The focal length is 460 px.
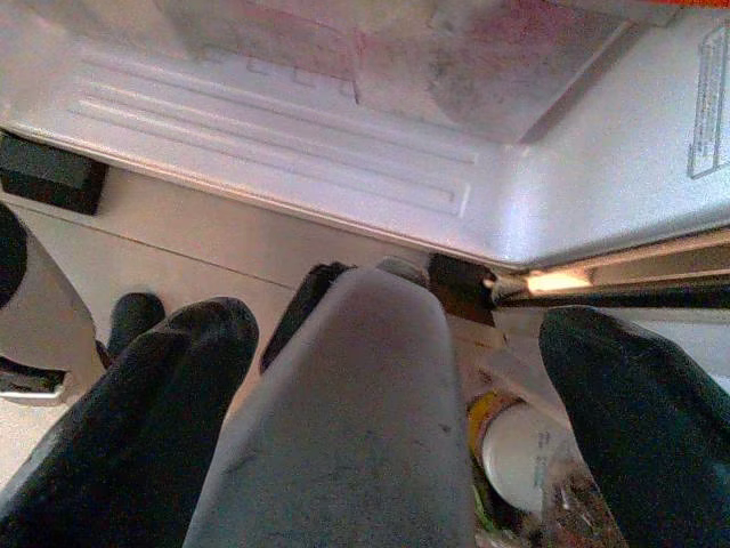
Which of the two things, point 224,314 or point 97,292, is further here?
point 97,292

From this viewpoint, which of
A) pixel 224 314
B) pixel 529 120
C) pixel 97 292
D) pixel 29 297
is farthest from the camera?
pixel 97 292

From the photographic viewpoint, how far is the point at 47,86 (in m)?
0.446

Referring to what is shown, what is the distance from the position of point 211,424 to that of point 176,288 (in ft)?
1.744

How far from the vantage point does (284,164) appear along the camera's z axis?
447 millimetres

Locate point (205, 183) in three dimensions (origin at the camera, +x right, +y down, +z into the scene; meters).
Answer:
(-0.162, -0.087, 0.470)

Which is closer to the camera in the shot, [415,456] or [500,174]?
[415,456]

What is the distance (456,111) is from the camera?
1.282 feet

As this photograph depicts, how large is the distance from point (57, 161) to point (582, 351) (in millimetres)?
597

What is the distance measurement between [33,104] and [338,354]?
0.497 m

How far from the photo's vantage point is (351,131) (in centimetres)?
43.8

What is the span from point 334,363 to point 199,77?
0.396 m

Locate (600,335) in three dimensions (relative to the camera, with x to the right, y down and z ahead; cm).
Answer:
(4.3, 1.2, 8.4)

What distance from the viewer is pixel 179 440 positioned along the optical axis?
7.1 centimetres

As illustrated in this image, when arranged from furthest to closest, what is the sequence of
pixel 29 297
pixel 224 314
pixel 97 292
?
pixel 97 292 → pixel 29 297 → pixel 224 314

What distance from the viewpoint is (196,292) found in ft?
1.901

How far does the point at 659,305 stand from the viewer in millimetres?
207

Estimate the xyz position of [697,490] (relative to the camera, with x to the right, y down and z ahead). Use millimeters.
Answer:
(44, 30, 62)

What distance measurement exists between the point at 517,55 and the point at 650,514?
0.969 ft

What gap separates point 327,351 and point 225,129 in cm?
37.4

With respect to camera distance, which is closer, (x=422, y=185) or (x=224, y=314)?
(x=224, y=314)

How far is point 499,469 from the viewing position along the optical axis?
1.154 feet

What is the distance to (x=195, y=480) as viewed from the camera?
3.05 inches
